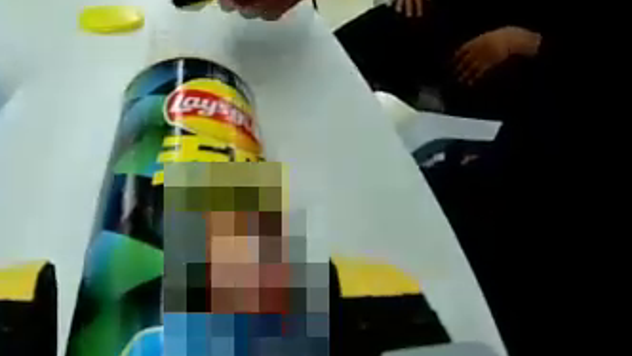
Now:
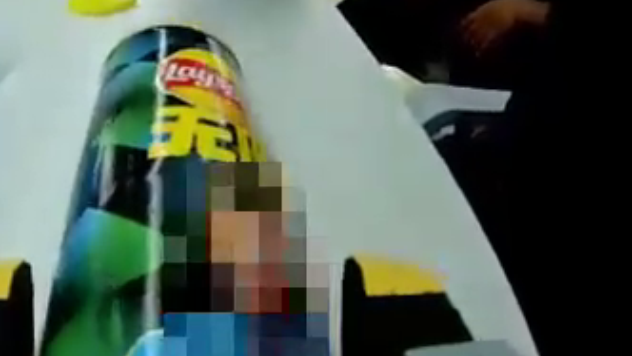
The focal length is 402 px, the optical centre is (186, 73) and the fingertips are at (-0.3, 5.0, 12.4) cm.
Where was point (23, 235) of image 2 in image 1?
[39, 244]
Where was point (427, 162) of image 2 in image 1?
[414, 188]
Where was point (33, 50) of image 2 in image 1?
[44, 65]
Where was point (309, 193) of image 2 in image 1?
[308, 218]
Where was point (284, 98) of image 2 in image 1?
[289, 127]
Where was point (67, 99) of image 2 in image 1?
[78, 118]
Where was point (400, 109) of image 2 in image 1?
[392, 137]
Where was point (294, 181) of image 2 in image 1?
[294, 207]
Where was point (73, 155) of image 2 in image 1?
[95, 174]
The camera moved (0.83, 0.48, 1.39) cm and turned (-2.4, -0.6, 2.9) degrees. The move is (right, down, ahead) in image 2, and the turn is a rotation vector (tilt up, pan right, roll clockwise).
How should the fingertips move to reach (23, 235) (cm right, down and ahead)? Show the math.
Same point in image 1: (39, 244)
Lens distortion: too large to triangulate
Estimated depth ≈ 15.4 cm
Right of the camera ≈ -7.1 cm
Down from the camera ≈ 7.0 cm
From the fingertips = (right, down, depth) − fingertips = (-7.1, 7.0, 15.4) − (-0.3, 5.0, 12.4) = (-6.8, 2.0, 3.0) cm
Between the fingers? no
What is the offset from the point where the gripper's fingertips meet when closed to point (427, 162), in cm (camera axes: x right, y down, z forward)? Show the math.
Same point in image 1: (414, 188)
Lens distortion: too large to triangulate
Estimated depth ≈ 19.1 cm
Right of the camera ≈ 13.4 cm
Down from the camera ≈ 5.0 cm
From the fingertips = (right, down, depth) − fingertips = (13.4, 5.0, 19.1) − (-0.3, 5.0, 12.4) = (13.7, 0.0, 6.7) cm
Between the fingers? no
